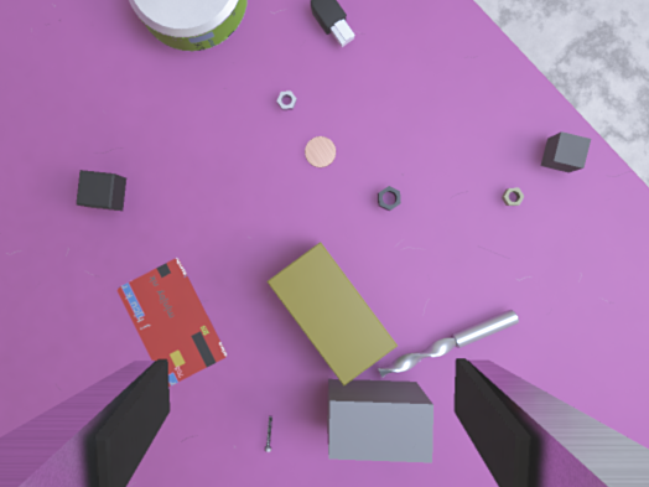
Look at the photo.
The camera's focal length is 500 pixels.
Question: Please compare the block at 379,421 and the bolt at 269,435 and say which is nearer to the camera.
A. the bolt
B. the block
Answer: B

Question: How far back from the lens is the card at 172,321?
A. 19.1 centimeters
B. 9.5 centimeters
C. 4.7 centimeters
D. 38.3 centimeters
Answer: D

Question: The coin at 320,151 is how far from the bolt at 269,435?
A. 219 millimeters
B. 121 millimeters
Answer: A

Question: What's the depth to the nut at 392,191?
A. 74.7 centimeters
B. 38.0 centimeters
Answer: B

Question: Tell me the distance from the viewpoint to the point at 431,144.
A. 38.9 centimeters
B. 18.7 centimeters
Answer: A

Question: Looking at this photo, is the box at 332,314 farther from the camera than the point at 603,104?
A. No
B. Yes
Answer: A

